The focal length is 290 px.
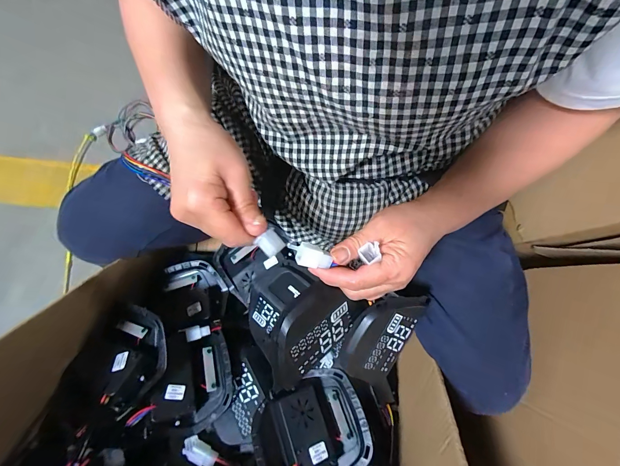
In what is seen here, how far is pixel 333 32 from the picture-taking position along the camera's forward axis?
0.186 meters

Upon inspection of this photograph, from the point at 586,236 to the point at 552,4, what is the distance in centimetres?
39.7

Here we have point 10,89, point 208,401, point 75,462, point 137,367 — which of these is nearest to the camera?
point 75,462

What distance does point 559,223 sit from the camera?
0.430 metres

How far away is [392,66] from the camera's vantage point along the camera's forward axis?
18.9 cm

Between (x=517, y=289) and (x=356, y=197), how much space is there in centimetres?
25.0

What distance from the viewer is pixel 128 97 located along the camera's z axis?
1684mm

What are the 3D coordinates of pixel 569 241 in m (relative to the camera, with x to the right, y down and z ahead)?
(0.388, 0.013, 0.439)

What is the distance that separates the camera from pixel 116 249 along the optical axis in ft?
1.265

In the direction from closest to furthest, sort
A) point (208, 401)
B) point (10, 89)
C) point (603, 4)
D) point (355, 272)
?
1. point (603, 4)
2. point (355, 272)
3. point (208, 401)
4. point (10, 89)

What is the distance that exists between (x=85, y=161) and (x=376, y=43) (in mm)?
923

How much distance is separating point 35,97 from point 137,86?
605 mm

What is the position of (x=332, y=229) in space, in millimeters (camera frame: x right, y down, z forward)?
(26, -4, 348)

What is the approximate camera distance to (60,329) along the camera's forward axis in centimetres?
32.4

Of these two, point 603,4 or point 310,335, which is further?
point 310,335

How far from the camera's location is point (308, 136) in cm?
28.4

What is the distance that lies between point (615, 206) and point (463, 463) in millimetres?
353

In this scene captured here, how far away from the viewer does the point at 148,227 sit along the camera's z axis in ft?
1.306

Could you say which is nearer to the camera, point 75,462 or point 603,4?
point 603,4

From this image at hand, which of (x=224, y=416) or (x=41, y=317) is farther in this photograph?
(x=224, y=416)

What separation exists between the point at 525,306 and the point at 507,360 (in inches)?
2.89

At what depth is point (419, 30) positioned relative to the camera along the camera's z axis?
16.9 cm

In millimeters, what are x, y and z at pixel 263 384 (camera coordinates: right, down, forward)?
(-61, 200, 389)
